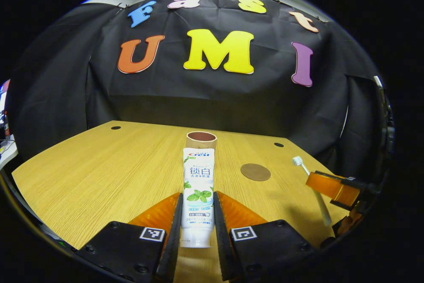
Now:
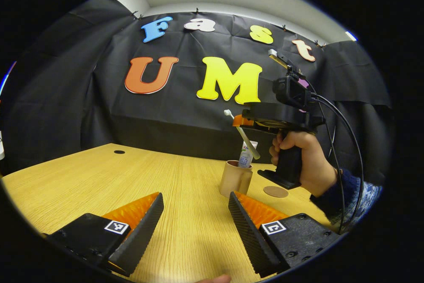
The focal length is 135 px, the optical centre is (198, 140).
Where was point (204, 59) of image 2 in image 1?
[189, 32]
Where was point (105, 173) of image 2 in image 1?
[95, 147]
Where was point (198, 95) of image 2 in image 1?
[185, 66]
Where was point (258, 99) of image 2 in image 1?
[250, 66]
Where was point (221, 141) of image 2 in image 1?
[211, 109]
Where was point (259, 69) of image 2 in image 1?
[250, 36]
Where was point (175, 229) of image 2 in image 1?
[121, 189]
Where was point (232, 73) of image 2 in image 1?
[219, 42]
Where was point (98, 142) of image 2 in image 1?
[102, 121]
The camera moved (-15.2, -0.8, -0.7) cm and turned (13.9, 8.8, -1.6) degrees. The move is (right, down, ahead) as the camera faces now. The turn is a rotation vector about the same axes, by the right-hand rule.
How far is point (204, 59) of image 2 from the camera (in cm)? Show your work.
Match in image 1: (189, 32)
Lens distortion: too large to triangulate
Estimated depth ≈ 63.5 cm
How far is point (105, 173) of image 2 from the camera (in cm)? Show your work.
Match in image 1: (95, 147)
Lens distortion: too large to triangulate
Estimated depth ≈ 30.6 cm
